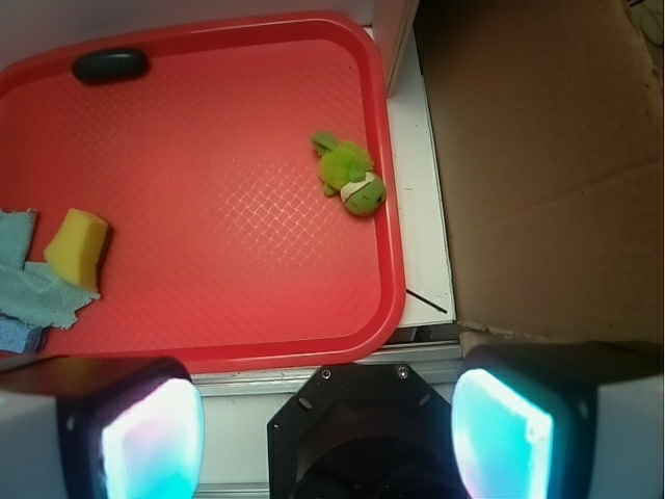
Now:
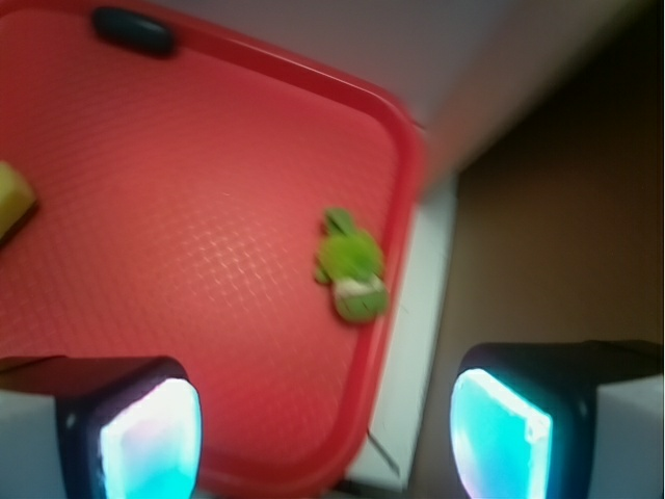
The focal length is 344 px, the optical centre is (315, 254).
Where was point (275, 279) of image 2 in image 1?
[296, 206]
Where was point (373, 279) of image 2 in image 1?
[366, 175]
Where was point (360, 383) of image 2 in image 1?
[388, 257]
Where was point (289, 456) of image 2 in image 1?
[356, 327]
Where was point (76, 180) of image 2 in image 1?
[127, 198]
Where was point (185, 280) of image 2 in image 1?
[232, 234]
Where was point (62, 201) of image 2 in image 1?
[125, 217]
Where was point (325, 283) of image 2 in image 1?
[333, 194]
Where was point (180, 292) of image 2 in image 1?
[233, 244]
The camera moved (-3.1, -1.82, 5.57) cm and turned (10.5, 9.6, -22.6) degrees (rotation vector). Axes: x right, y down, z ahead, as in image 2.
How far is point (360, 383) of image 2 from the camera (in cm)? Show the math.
Same point in image 1: (388, 257)
Lens distortion: small
With the camera's turn undone = (388, 257) rotated by (-10.5, -9.6, 22.6) degrees = (313, 336)
Shift in x = 313 - 360 = -47 px
Pixels from centre = 313 - 315 = -2 px
Depth = (focal length * move right - pixels from centre * move ahead) / shift = (344 * (-3.1) - (-2) * 5.57) / (-47) = (-1066.4 - (-11.14)) / (-47) = -1055.26 / (-47) = 22.5 cm
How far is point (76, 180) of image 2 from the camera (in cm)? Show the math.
Same point in image 1: (127, 198)
Lens distortion: too large to triangulate
Estimated depth ~ 22.4 cm
